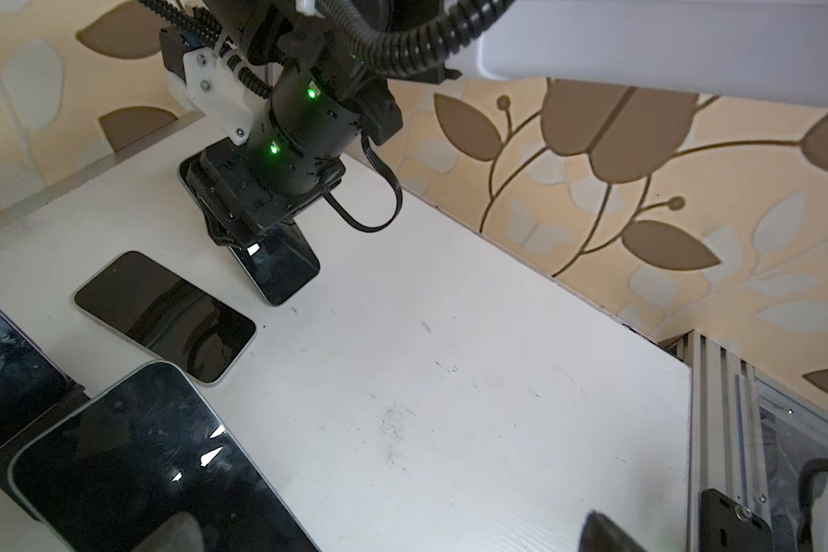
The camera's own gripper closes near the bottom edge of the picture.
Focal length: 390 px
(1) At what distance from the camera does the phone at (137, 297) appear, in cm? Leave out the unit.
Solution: 35.9
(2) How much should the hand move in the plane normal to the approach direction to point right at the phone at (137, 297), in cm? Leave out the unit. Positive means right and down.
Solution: [-23.0, 6.2]
